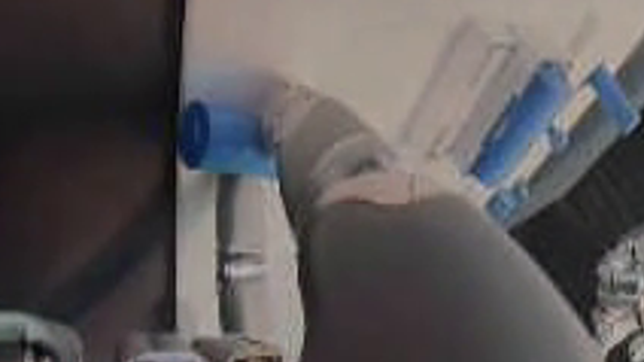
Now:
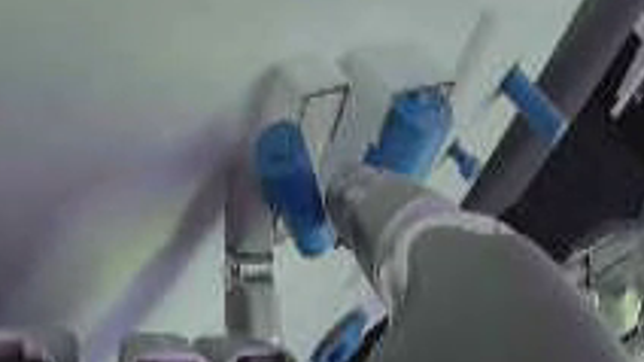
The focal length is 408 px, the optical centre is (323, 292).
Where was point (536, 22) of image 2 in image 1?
[619, 29]
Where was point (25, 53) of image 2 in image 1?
out of view
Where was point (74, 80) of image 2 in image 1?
out of view
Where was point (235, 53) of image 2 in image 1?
[455, 0]
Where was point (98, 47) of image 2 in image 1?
out of view
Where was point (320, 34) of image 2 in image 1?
[499, 4]
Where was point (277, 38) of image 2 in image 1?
out of view
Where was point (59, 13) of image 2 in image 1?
out of view
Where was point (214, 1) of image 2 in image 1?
out of view
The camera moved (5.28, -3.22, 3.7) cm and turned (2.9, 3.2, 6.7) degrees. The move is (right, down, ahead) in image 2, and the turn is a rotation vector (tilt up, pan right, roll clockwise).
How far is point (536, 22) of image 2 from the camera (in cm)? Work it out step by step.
Match in image 1: (619, 29)
Lens distortion: too large to triangulate
Depth by eye ≈ 20.7 cm
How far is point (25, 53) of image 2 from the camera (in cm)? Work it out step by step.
Match in image 1: out of view, so can't triangulate
Depth by eye ≈ 6.0 cm
